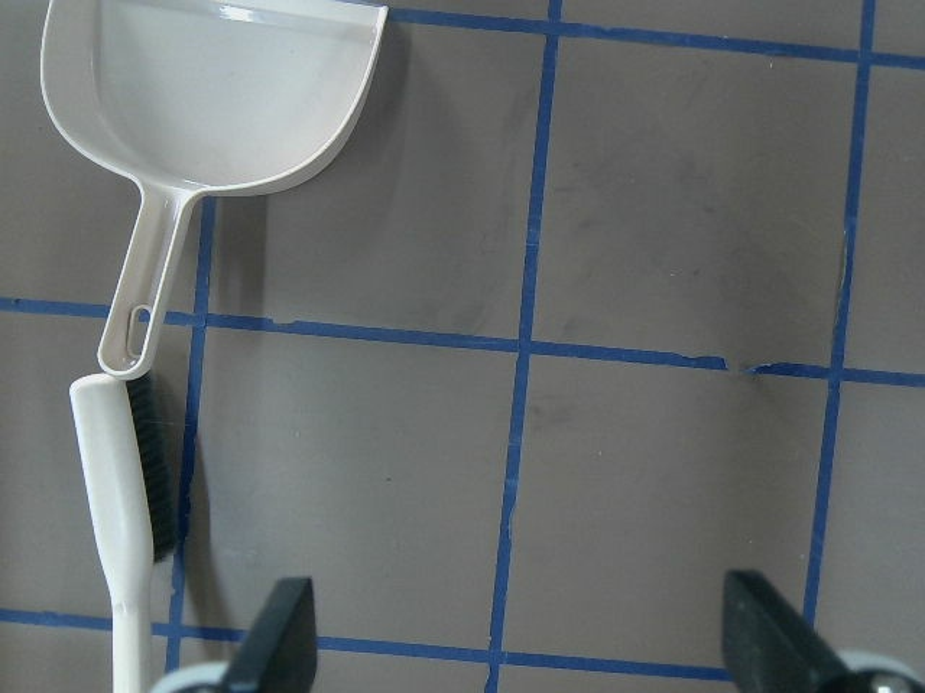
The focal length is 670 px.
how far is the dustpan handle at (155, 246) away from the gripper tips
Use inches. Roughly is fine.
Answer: 15 in away.
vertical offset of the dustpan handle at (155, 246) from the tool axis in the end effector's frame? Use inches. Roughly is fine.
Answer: Move 4 in up.
